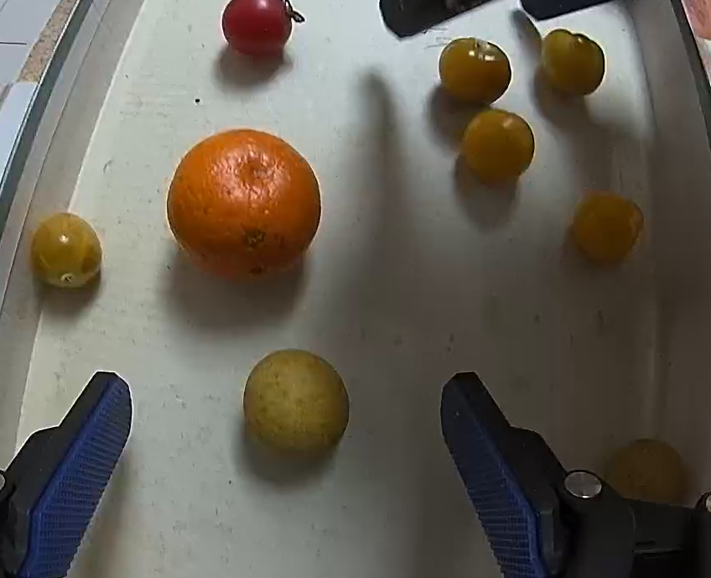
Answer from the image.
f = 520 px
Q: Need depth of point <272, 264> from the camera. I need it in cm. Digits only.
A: 12.3
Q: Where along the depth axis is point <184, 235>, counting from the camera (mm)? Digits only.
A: 116
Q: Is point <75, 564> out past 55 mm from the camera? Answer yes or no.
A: Yes
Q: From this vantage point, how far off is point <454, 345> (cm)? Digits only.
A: 14.3
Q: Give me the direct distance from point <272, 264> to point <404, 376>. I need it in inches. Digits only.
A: 1.9
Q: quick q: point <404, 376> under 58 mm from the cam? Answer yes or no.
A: No
